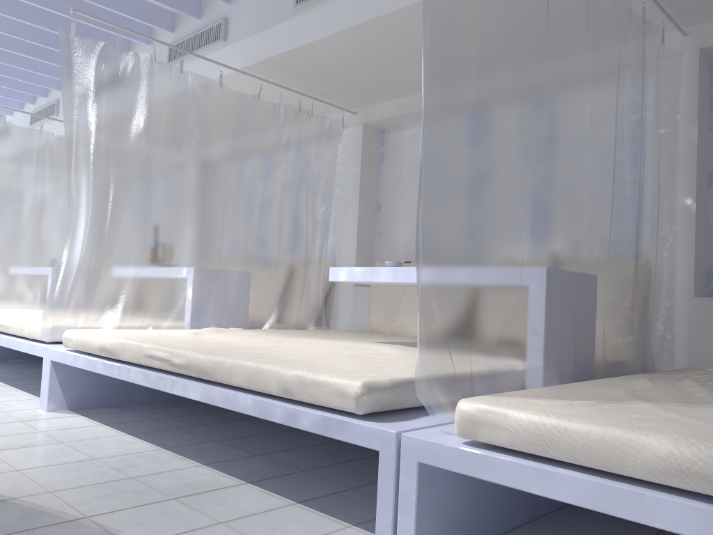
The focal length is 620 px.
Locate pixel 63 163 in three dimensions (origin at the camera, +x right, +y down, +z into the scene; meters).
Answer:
(-2.44, -0.87, 5.14)

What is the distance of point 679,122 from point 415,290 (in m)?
1.67

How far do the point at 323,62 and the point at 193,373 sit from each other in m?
2.25

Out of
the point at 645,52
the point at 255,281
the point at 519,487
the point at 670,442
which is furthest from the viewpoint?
the point at 255,281

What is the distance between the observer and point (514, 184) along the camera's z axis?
5.91ft

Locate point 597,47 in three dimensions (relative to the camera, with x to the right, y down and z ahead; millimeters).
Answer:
(880, -806, 2259)

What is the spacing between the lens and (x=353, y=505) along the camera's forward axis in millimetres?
1821

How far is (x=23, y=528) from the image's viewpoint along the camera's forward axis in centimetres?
152

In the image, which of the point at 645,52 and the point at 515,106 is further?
the point at 645,52

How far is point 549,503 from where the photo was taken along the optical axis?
1.85m

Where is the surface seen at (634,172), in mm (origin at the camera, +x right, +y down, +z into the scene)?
(1146, -392, 2544)

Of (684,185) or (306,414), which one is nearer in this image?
(306,414)

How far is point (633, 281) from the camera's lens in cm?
246

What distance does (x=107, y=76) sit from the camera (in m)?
3.20

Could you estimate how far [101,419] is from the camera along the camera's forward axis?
2.83 m

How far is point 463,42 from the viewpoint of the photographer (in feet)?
5.28

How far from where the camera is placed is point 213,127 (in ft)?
11.8

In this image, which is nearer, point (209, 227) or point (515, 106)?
point (515, 106)

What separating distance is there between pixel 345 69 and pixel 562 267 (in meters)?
2.21

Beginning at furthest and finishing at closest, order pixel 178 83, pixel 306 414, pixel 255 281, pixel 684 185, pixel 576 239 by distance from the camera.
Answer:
pixel 255 281 → pixel 178 83 → pixel 684 185 → pixel 576 239 → pixel 306 414

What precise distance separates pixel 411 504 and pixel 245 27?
3261 millimetres

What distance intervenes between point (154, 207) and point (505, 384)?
227cm

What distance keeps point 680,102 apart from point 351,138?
2.23 meters
